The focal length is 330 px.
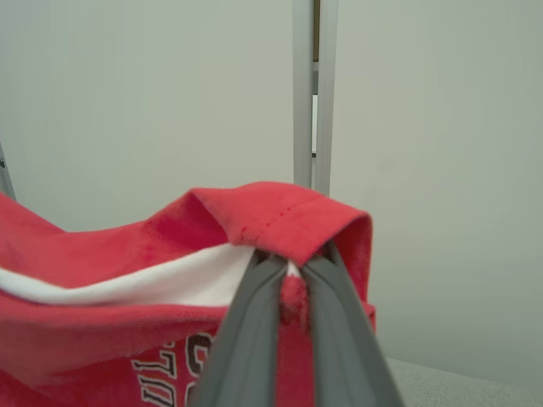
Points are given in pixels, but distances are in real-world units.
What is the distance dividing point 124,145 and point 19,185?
1.557ft

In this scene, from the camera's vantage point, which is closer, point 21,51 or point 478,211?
point 478,211

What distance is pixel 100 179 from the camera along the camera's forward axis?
917mm

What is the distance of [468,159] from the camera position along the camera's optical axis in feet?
1.848

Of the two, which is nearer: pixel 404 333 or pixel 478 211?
pixel 478 211

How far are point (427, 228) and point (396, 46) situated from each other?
337 millimetres

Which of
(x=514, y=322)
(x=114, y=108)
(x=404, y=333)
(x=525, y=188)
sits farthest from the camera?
(x=114, y=108)

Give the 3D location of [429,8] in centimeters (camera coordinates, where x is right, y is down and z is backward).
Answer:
(25.6, -31.5, -51.0)

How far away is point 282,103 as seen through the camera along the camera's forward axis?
662 mm

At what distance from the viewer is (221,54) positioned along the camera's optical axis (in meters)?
0.675

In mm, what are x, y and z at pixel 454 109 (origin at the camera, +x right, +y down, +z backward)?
(311, -160, -545)

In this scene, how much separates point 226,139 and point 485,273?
1.923 feet

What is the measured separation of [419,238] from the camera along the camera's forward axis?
0.642 m

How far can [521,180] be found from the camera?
54.3cm

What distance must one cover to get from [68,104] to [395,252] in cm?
88.0

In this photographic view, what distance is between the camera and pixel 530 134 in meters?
0.515

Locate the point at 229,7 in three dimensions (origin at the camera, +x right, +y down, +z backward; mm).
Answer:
(-81, -384, -636)

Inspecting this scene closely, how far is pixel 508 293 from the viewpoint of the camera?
61.4cm

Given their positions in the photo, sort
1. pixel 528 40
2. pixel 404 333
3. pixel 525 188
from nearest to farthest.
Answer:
pixel 528 40, pixel 525 188, pixel 404 333

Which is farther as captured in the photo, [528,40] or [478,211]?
[478,211]

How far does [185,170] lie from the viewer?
80.4 cm

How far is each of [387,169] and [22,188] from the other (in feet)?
3.561

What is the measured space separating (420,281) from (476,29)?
46.9 cm
